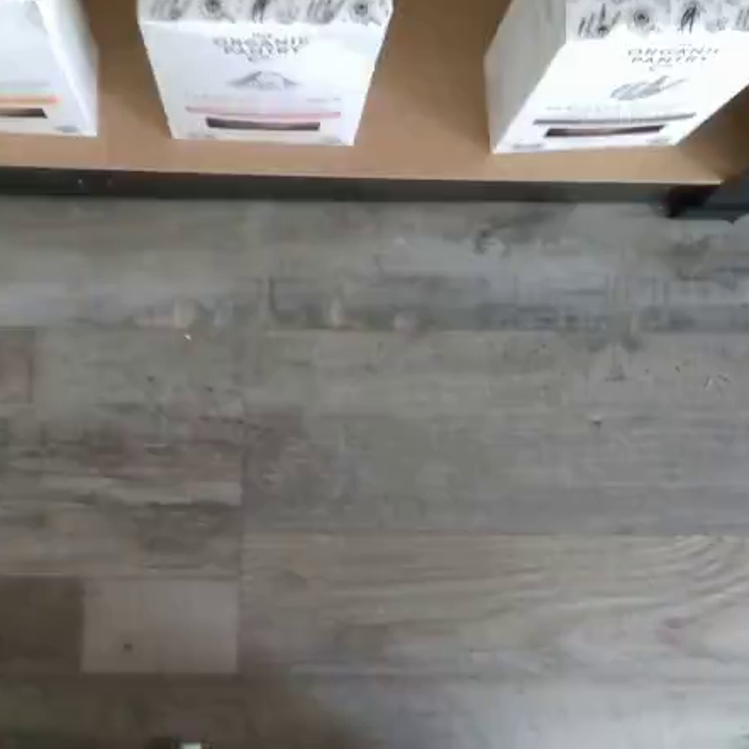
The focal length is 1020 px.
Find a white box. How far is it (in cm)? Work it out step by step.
Position in the image: (265, 27)
Edge pixels: (144, 39), (383, 39)
Size in the image = 383 - 144 = 239 px
Real size ~ 11.9 cm
Depth = focal length * real size / size in the image = 1020 * 11.9 / 239 = 50.8 cm
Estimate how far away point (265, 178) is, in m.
0.69
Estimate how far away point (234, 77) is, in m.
0.56
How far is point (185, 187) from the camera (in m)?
0.71
